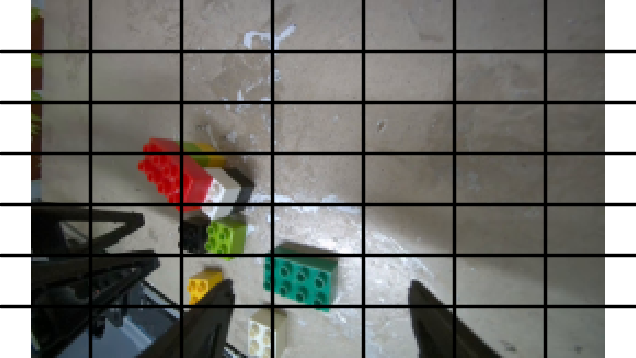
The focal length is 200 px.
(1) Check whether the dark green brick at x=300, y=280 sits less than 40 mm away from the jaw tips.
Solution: no
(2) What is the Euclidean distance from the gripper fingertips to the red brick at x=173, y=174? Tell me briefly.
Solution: 149 mm in a straight line.
